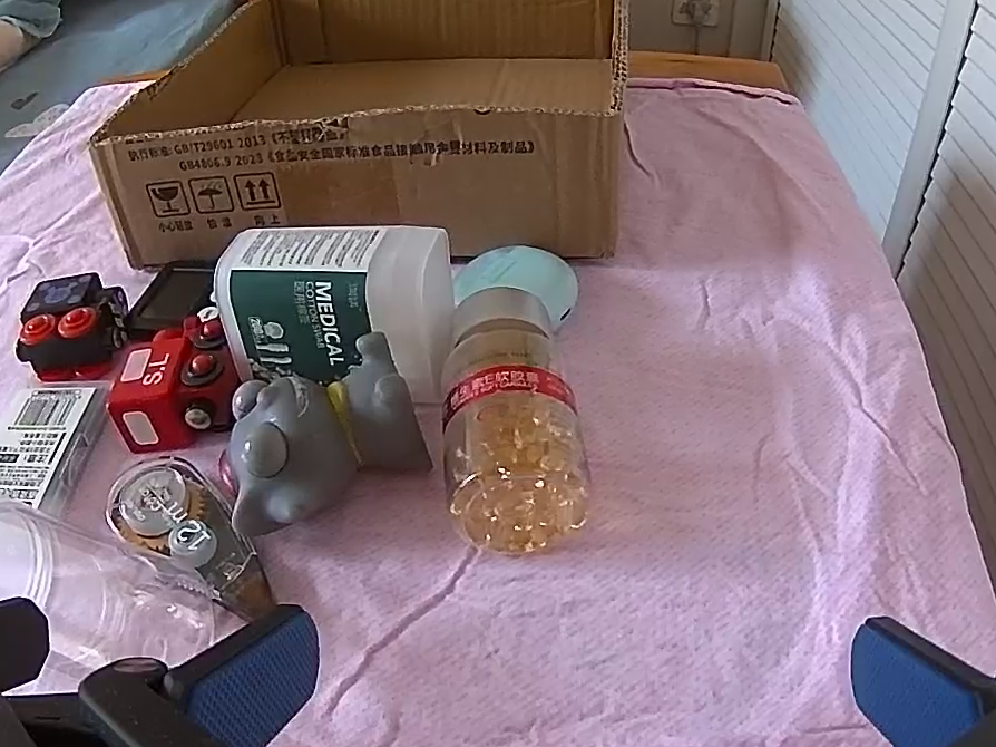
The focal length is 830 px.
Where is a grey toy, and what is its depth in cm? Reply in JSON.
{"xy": [290, 453], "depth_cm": 25.6}
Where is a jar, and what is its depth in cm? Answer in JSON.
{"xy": [513, 448], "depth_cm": 25.5}
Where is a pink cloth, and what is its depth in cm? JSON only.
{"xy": [643, 680], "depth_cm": 24.1}
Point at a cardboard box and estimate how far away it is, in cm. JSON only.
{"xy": [370, 116], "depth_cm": 32.1}
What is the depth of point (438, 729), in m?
0.226
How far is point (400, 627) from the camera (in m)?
0.250
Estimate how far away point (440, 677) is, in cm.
23.9
